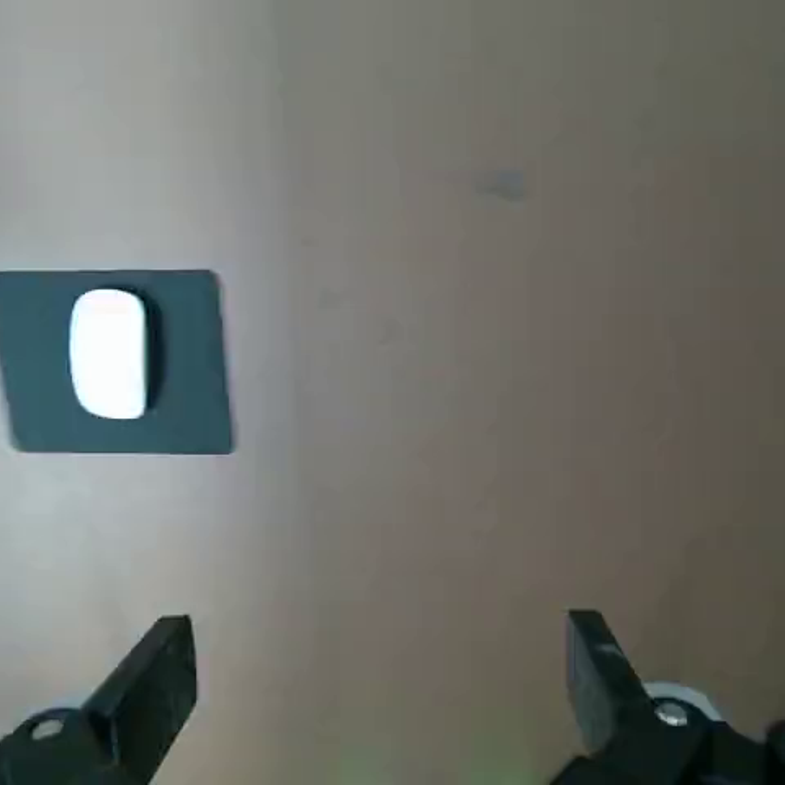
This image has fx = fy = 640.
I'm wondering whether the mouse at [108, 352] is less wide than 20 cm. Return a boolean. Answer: True
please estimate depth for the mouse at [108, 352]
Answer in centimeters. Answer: Roughly 53.1 cm
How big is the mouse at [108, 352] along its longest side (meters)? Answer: Roughly 0.111 m
